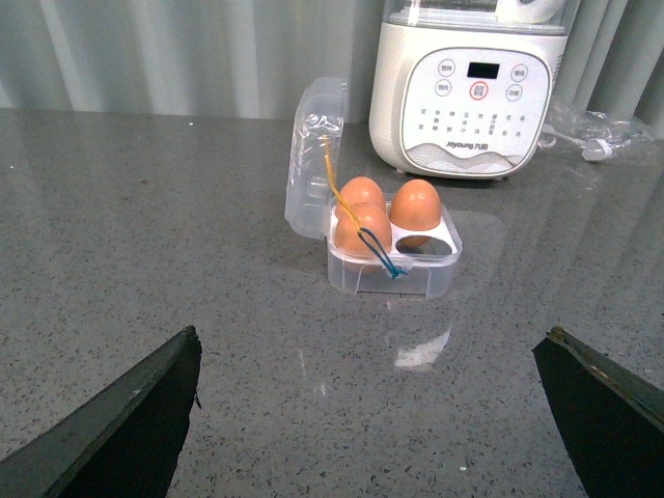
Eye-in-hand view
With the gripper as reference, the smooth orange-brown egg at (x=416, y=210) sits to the right.
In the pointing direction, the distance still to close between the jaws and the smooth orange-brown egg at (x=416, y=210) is 22.3 centimetres.
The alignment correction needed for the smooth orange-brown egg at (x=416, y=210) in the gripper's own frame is 5.8 centimetres to the right and 6.3 centimetres down.
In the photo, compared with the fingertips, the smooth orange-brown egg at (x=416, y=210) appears higher.
